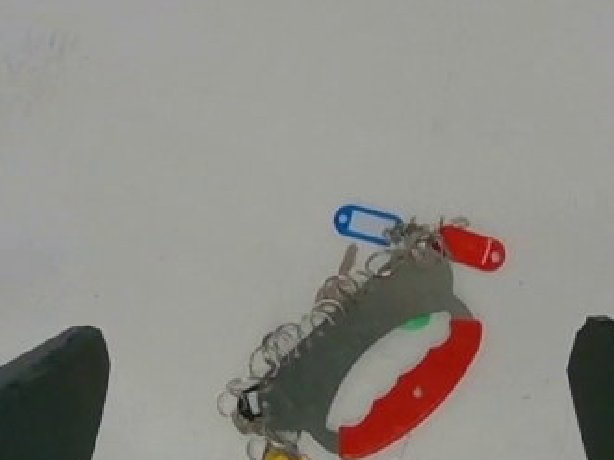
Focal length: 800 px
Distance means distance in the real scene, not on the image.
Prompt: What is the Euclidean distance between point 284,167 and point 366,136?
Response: 2.4 inches.

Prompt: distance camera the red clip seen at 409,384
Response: 18.9 inches.

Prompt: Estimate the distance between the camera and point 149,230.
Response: 22.2 inches.

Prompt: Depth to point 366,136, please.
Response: 22.4 inches.

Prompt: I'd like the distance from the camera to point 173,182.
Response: 22.8 inches.

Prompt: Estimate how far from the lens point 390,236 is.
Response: 20.7 inches.

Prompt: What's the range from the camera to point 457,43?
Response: 23.4 inches.

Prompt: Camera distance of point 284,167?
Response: 22.4 inches.

